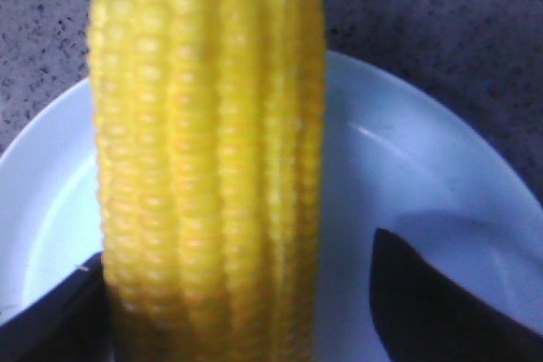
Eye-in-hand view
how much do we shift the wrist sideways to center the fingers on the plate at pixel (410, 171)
right: 0.044 meters

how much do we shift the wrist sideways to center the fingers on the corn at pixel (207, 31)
left: 0.009 meters

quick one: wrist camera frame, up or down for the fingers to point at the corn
up

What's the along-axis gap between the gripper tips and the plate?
0.021 meters

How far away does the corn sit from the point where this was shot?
0.084 meters

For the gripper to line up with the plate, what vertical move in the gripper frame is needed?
up: 0.021 meters

